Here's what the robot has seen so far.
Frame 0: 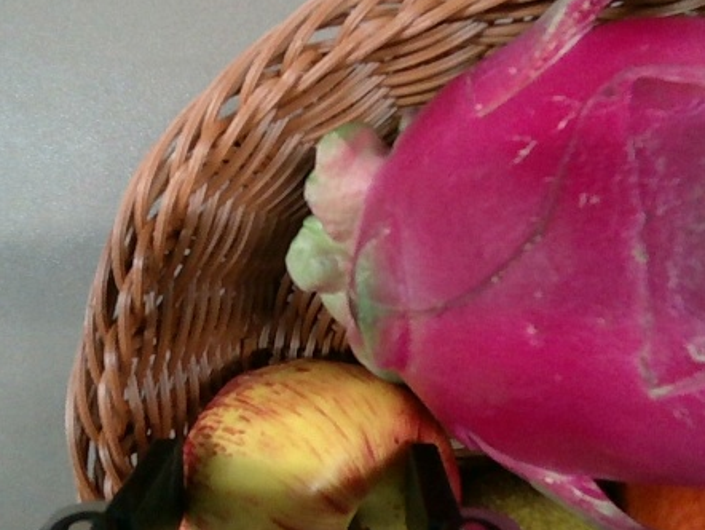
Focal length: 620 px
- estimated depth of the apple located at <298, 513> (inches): 5.4
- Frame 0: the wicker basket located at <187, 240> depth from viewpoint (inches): 6.2
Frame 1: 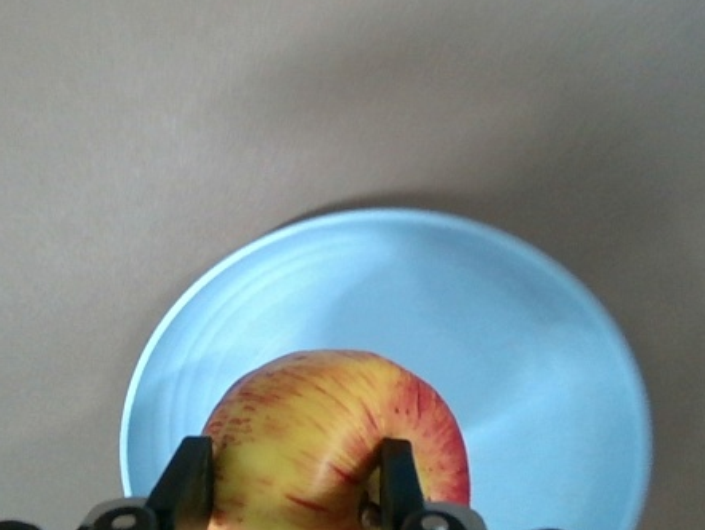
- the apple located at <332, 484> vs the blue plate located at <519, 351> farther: blue plate
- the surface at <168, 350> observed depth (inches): 9.4
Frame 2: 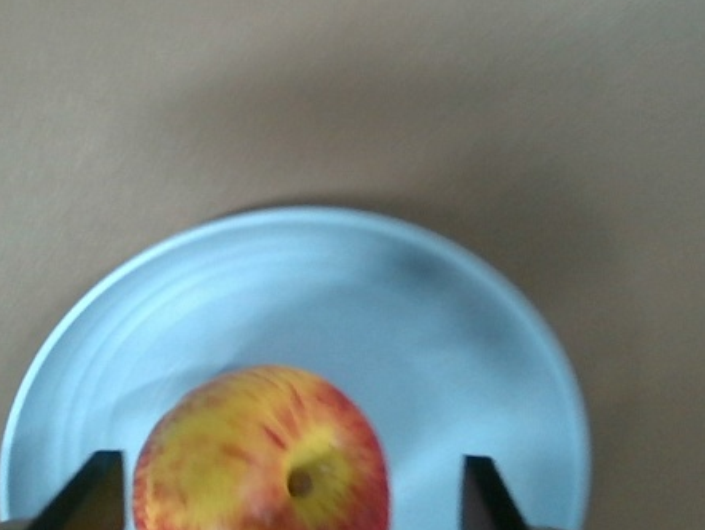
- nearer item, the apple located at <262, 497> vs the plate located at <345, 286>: apple
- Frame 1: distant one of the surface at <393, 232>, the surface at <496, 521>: surface at <496, 521>
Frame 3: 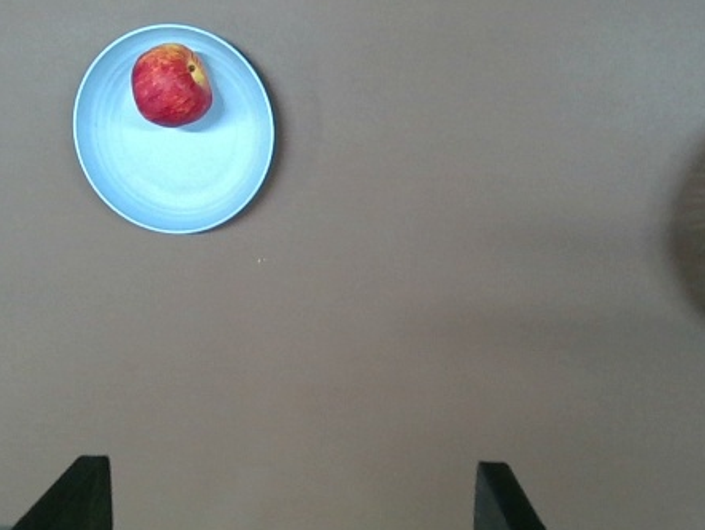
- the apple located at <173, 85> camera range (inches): 19.9
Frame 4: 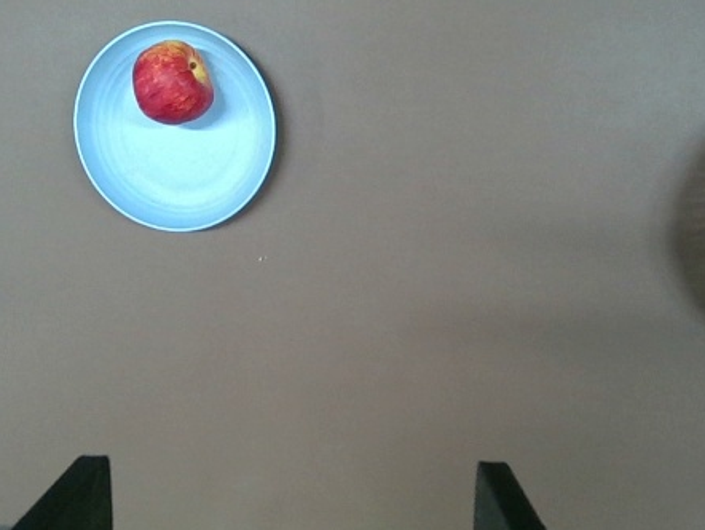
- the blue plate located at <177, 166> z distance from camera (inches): 24.2
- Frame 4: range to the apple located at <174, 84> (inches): 19.9
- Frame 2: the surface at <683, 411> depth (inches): 10.0
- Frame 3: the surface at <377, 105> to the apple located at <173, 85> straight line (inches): 7.9
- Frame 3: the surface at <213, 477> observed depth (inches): 27.6
